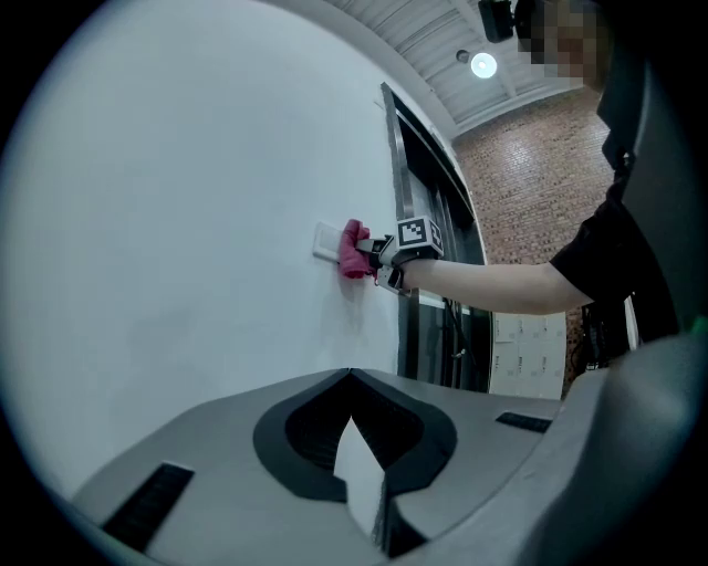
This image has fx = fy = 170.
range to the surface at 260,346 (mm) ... 246
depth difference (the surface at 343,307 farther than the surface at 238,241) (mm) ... 115
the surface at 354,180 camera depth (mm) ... 465
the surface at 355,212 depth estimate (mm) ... 443
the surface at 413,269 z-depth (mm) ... 302
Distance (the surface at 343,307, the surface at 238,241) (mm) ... 246
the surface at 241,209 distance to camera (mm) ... 258
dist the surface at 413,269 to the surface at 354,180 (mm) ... 340
